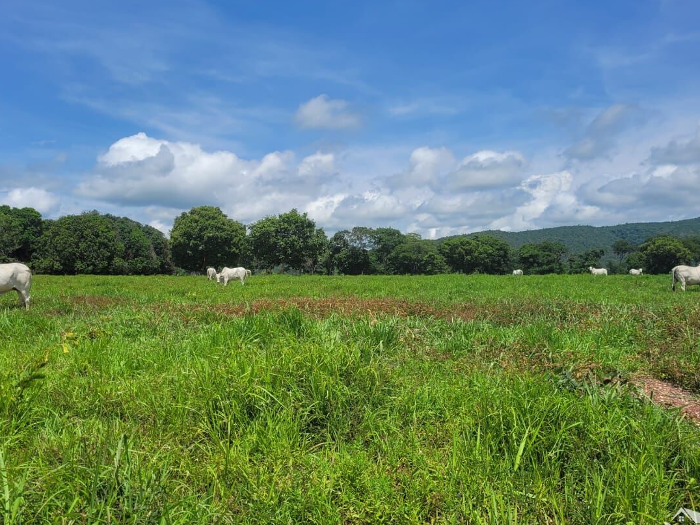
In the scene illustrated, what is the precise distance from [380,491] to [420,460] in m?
0.53

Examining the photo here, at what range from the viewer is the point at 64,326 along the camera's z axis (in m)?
8.55

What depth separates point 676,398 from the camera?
5452mm

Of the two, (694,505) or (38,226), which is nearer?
(694,505)

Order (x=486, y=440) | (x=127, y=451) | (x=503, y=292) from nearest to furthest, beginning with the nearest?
(x=127, y=451) → (x=486, y=440) → (x=503, y=292)

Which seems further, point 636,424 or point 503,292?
point 503,292

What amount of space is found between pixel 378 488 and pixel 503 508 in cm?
87

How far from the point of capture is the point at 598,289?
20425 mm

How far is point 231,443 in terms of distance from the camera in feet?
12.7

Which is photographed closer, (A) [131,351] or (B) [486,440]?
(B) [486,440]

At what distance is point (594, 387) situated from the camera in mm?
4618

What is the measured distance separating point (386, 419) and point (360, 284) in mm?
19883

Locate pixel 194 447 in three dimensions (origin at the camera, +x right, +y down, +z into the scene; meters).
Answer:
(-1.36, 1.61, 3.67)

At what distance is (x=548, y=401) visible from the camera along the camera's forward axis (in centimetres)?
419

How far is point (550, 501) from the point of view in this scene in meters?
3.12

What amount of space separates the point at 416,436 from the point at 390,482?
2.67 feet

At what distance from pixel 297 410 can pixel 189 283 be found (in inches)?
922

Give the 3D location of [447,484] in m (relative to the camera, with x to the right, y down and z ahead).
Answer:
(0.74, 1.70, 3.29)

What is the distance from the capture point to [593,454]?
145 inches

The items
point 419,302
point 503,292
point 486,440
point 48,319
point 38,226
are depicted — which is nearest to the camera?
point 486,440

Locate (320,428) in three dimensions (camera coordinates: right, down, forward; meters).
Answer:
(-0.30, 1.65, 4.22)

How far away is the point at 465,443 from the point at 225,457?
2061 mm

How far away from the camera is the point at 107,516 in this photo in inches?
89.0
